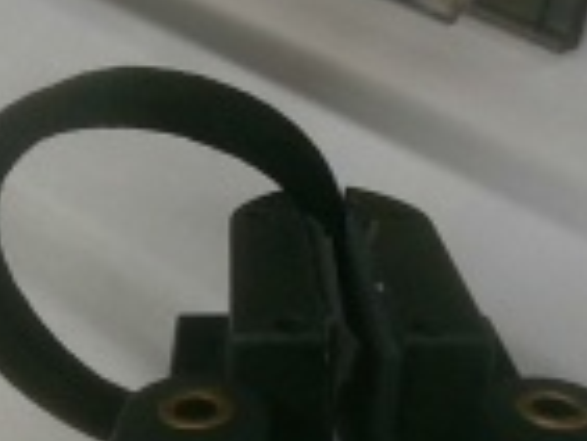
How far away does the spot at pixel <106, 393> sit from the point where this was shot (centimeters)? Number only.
11.2

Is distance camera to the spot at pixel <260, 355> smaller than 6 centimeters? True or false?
False

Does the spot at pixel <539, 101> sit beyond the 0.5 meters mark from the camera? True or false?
False

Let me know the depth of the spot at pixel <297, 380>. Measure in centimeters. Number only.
7.8

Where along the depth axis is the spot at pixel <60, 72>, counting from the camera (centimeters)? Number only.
20.8

